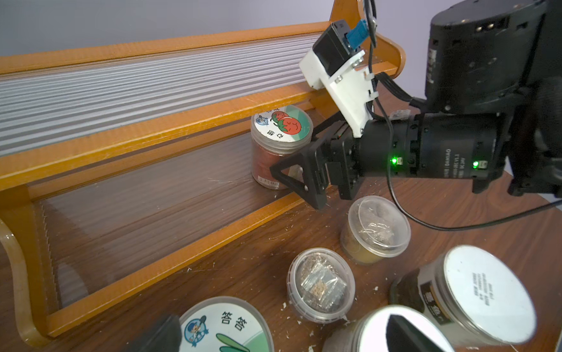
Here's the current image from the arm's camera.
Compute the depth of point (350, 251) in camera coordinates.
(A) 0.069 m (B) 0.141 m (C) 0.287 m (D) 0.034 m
C
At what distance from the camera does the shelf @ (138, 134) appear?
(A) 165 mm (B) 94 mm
A
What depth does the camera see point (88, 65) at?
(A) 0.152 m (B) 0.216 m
B
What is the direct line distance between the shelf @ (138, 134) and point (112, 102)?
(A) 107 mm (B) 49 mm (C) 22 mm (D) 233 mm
B
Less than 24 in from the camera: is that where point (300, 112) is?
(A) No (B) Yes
B
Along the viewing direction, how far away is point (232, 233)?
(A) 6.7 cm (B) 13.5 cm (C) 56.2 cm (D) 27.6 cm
D
